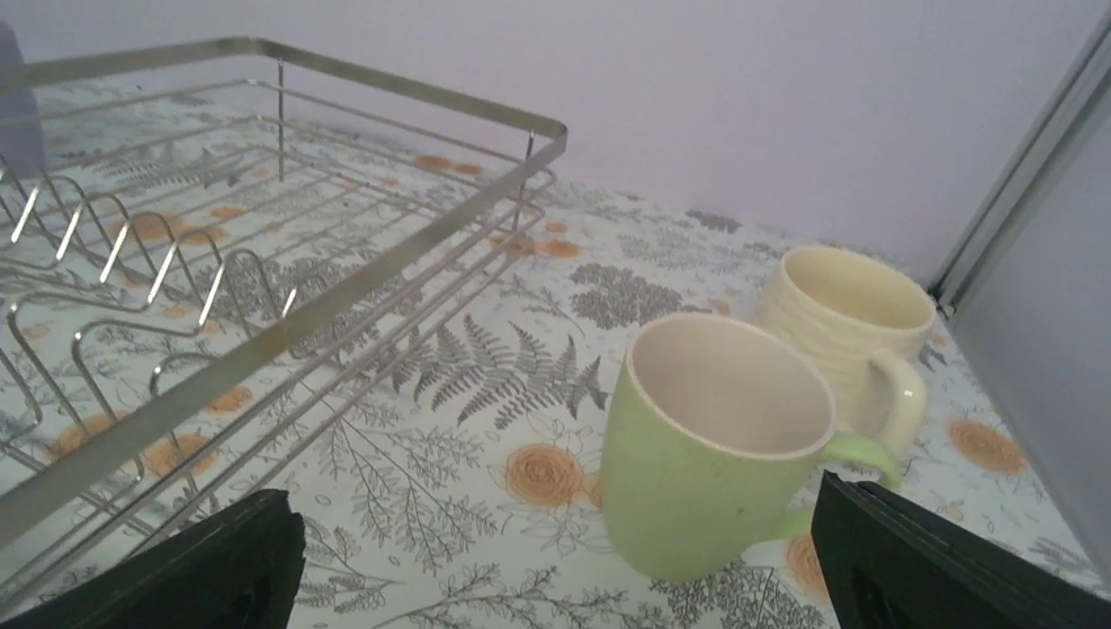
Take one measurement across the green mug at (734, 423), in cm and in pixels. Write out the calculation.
True size ≈ 10.4 cm
Endpoints: (600, 490), (824, 379)
Apparent size = √((824 − 600)² + (490 − 379)²) = 250 px
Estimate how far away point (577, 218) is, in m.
0.54
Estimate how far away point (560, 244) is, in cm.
49.3
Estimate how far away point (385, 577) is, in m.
0.24
